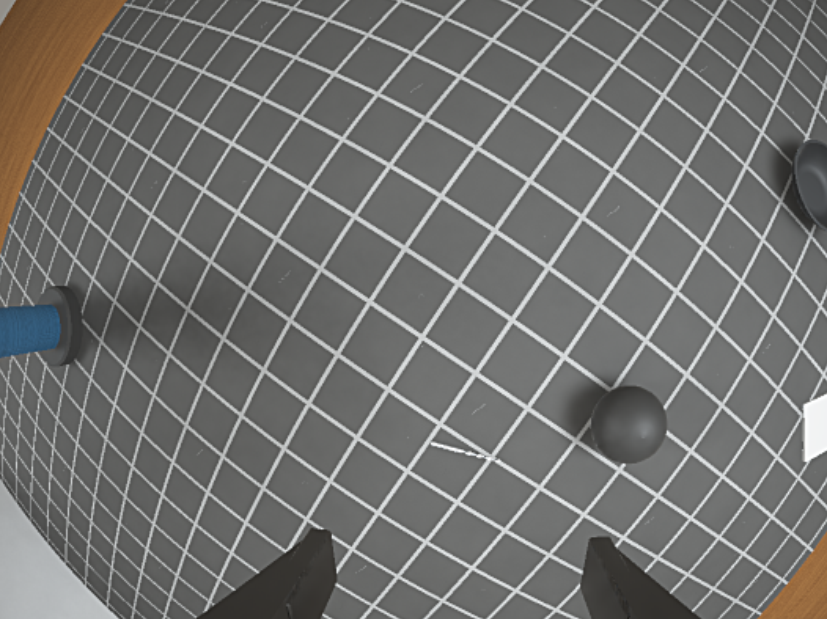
### What forward advance puts the fingertips level with the drill bit?
20.4 cm

### What forward advance puts the fingertips level with the tile?
19.7 cm

### What forward advance puts the fingertips level with the bowl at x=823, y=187?
20.1 cm

### What forward advance puts the fingertips level with the ball?
15.2 cm

### What forward advance puts the fingertips level with pixel x=338, y=442?
20.9 cm

### What forward advance puts the fingertips level with pixel x=318, y=242?
21.2 cm

